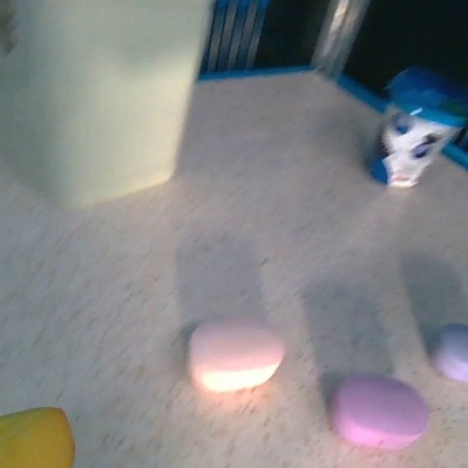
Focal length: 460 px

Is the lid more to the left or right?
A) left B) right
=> B) right
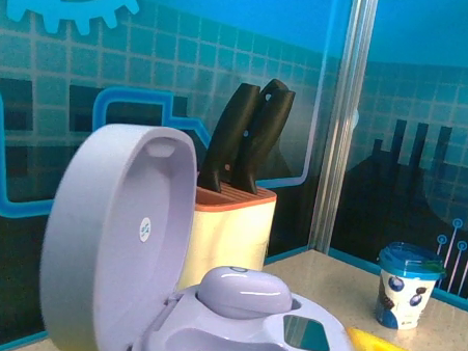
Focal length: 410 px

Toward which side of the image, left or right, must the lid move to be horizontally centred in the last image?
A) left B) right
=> B) right
